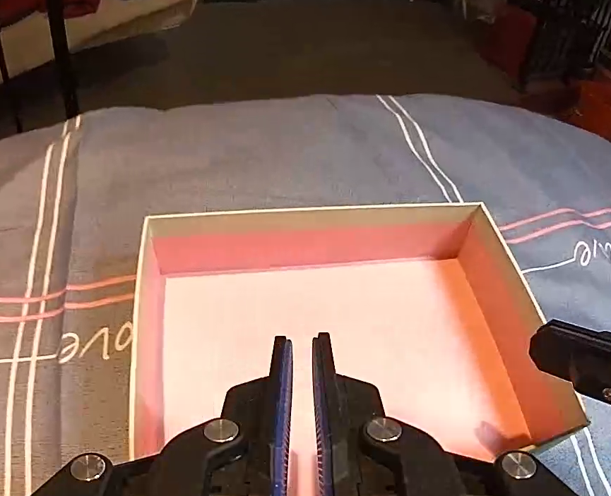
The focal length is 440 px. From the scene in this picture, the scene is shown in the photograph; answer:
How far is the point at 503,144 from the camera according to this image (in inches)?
15.29

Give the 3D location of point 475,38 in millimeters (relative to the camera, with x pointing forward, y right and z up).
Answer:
(2139, 974, 1193)

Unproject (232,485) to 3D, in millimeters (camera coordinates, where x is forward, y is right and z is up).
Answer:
(71, -13, -44)

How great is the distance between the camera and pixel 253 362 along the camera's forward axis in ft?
0.735

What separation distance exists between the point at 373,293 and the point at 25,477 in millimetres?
228

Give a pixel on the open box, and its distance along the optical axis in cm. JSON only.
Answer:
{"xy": [503, 259], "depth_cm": 23.1}

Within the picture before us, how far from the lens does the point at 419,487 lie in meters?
0.064

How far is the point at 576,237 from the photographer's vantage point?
308mm

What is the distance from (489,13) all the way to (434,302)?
9.899 feet

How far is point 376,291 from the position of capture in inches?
10.37

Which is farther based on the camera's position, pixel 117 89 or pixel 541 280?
pixel 117 89

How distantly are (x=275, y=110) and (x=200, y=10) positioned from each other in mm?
2010

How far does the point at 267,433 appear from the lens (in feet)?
0.272

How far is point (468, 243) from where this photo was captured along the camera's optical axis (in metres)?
0.269

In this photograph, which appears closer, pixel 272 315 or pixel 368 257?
pixel 272 315

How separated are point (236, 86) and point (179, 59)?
349mm

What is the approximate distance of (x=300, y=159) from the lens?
0.346m

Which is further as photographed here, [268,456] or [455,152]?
[455,152]
